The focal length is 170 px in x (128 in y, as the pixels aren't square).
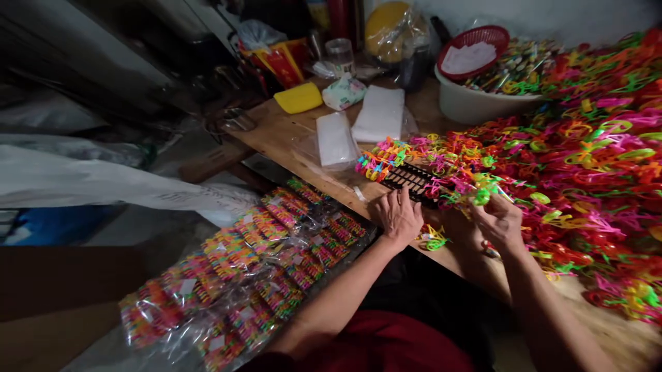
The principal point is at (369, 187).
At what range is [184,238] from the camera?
1047 mm

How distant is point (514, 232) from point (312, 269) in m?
0.815

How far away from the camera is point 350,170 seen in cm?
45.6

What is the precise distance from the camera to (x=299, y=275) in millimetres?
768

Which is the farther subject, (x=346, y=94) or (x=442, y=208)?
(x=346, y=94)

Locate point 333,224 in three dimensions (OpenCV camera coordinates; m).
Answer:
(-0.185, 0.253, 0.860)

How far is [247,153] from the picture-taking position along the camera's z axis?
0.638 meters

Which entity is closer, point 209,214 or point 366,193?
point 366,193

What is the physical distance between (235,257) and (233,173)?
450 mm

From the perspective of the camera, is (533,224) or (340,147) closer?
(533,224)

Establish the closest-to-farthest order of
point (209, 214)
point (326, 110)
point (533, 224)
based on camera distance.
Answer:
point (533, 224) → point (326, 110) → point (209, 214)

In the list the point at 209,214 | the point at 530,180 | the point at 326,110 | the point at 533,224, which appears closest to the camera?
the point at 533,224

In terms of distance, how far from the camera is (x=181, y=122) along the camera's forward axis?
4.910 ft

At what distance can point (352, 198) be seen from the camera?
1.383 feet

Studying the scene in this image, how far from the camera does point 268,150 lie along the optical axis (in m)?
0.536

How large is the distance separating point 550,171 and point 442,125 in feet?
1.022

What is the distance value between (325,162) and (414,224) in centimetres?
32.8

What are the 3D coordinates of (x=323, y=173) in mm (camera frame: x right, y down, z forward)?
(-131, -52, 470)

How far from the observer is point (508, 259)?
263 millimetres

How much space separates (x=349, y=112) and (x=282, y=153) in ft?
0.963

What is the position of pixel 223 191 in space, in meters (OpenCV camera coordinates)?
(-0.552, 0.018, 0.631)

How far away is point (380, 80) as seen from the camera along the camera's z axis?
2.164 ft

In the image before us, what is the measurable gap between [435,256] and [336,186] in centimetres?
31.2
